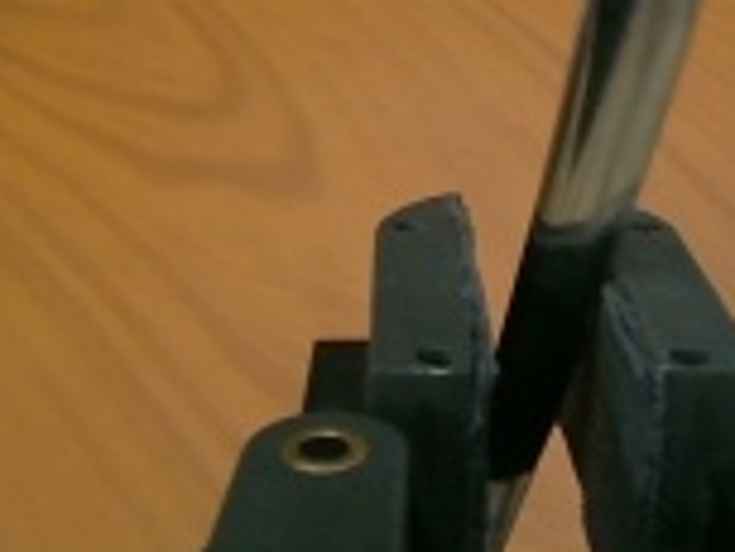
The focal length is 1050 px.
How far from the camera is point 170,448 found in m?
0.206

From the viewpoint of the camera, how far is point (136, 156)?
0.250 metres

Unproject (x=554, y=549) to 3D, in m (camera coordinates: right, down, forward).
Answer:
(0.031, 0.045, 0.171)

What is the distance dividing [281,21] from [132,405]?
0.339 ft

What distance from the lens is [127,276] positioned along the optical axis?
0.760 feet

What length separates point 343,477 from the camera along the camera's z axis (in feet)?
0.224

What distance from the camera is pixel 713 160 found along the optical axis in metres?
0.198

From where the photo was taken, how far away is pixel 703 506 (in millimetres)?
75

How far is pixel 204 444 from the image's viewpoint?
8.01 inches

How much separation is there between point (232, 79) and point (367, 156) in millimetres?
47

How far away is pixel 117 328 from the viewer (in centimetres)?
22.5

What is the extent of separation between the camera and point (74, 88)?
0.270m

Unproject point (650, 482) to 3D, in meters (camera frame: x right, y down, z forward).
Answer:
(0.021, 0.015, 0.075)

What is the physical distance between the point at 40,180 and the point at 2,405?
0.060 m

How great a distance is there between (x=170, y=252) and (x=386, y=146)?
5.3 cm

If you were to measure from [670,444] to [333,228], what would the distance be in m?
0.150

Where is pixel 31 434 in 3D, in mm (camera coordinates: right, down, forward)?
(-68, 32, 218)

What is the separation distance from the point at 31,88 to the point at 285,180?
0.088m
